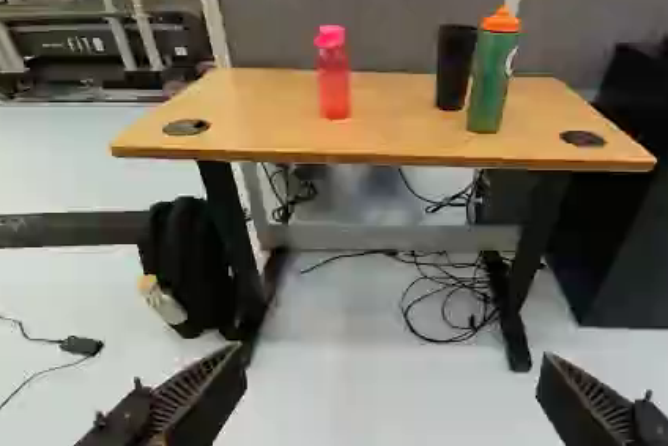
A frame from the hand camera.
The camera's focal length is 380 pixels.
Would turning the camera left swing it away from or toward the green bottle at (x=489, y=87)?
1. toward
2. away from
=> 2
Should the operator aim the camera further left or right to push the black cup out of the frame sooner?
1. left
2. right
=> 1
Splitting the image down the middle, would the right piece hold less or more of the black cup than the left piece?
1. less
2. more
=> 2
